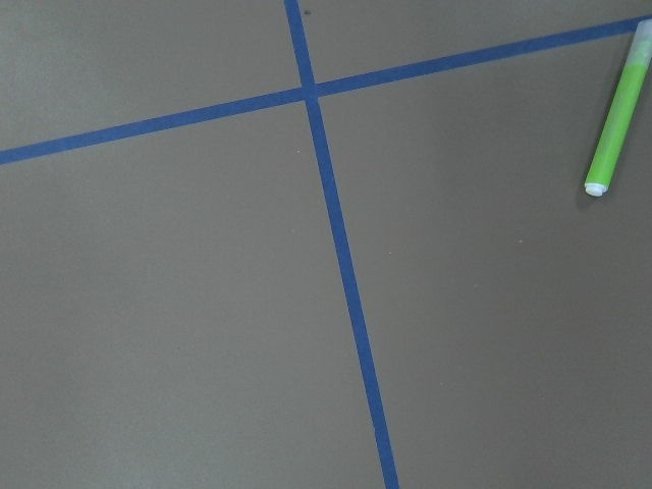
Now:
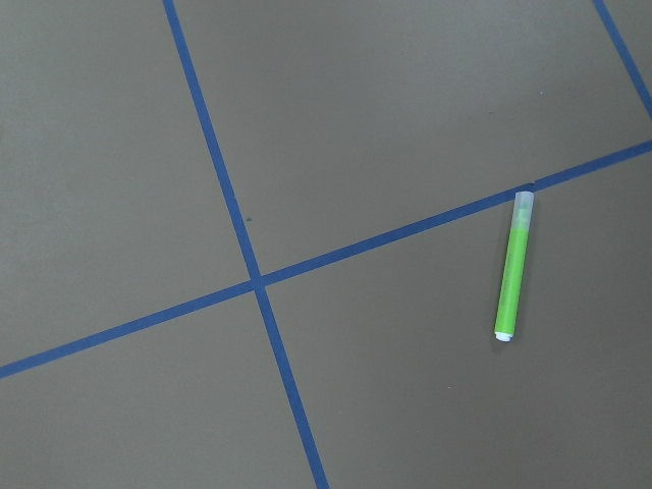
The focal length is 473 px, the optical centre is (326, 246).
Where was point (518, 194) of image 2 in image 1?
[641, 23]
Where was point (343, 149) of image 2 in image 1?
out of view
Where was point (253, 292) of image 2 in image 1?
[303, 102]
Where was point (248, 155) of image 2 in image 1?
out of view
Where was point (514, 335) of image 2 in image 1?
[608, 190]
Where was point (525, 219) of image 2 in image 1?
[646, 53]
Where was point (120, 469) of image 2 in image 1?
[129, 285]
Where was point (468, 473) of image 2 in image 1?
[525, 336]
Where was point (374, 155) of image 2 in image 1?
out of view
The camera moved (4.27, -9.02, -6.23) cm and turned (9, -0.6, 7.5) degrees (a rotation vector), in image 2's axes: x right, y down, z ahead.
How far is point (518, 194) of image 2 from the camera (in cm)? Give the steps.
Same point in image 1: (641, 23)
Lens distortion: small
With the camera's turn undone = (641, 23) rotated by (-9, 0.6, -7.5) degrees = (602, 71)
Parallax in y = 71 - 194 = -123 px
Pixels from centre = 71 - 246 = -175 px
Depth = (focal length · move down - pixels from centre · move ahead) / parallax = (473 · (-9.02) - (-175) · (-6.23)) / (-123) = (-4266.46 - 1090.25) / (-123) = -5356.71 / (-123) = 43.6 cm
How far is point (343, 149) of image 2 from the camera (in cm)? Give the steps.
Same point in image 1: out of view, so can't triangulate
Depth ≈ 45.1 cm
